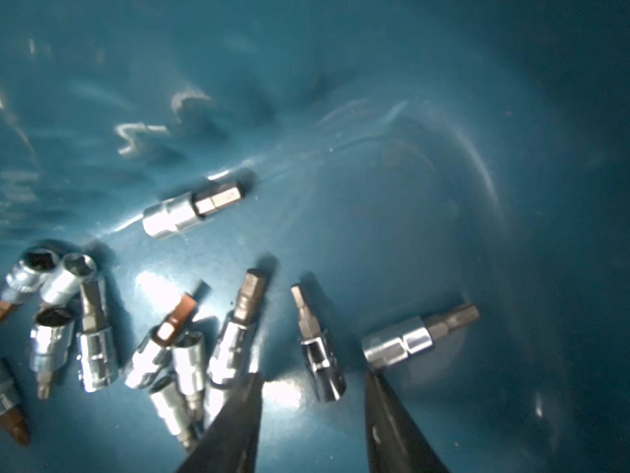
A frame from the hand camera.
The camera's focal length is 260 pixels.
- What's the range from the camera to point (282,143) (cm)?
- About 8.6 cm from the camera.
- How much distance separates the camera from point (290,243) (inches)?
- About 3.6 in from the camera.
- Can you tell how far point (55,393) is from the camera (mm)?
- Around 109 mm.
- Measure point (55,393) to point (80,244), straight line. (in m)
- I'd say 0.063 m.
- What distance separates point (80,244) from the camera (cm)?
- About 9.7 cm.
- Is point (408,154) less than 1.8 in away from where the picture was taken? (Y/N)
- N
